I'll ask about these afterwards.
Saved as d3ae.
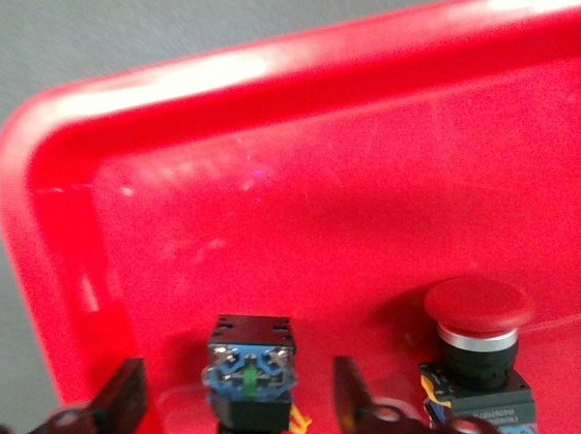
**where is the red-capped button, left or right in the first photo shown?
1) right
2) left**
1)

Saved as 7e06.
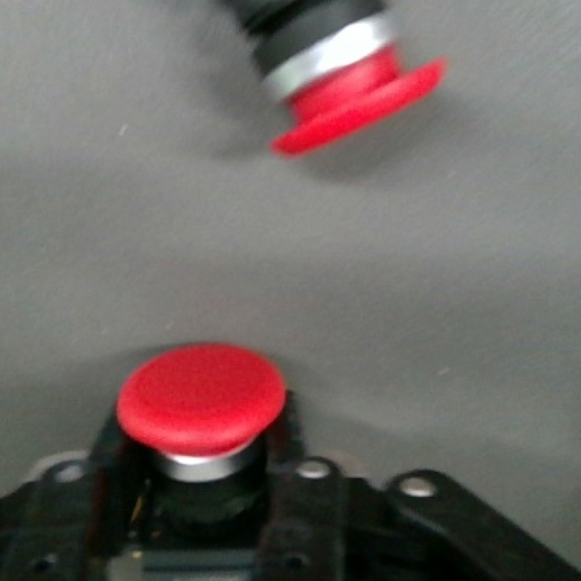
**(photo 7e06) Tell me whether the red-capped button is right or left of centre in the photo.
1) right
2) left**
2)

